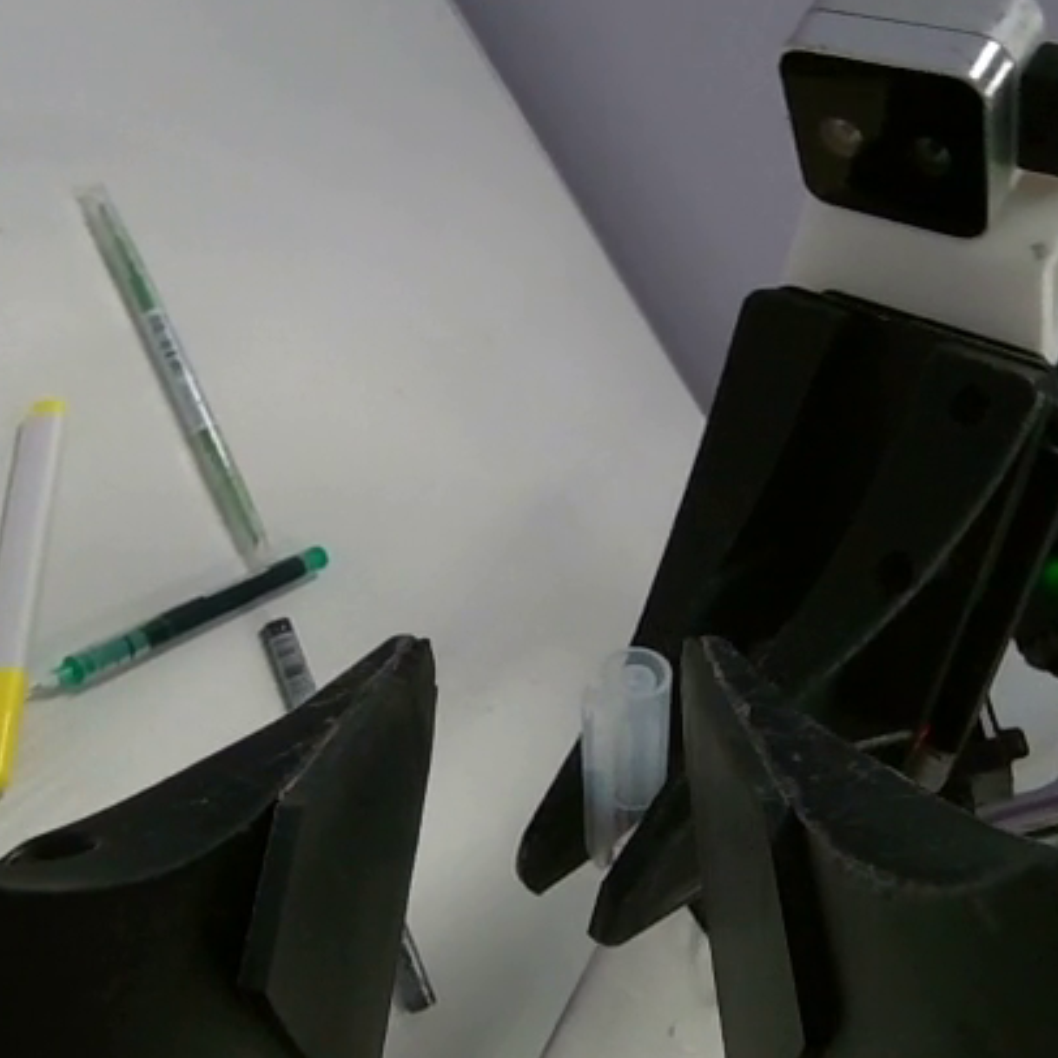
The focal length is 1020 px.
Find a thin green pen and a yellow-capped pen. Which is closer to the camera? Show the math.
Thin green pen: at (121, 254), depth ≈ 37.1 cm
Yellow-capped pen: at (9, 611), depth ≈ 28.5 cm
Comparison: 28.5 < 37.1
Answer: yellow-capped pen
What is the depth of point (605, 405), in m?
0.624
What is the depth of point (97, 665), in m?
0.297
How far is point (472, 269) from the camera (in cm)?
56.6
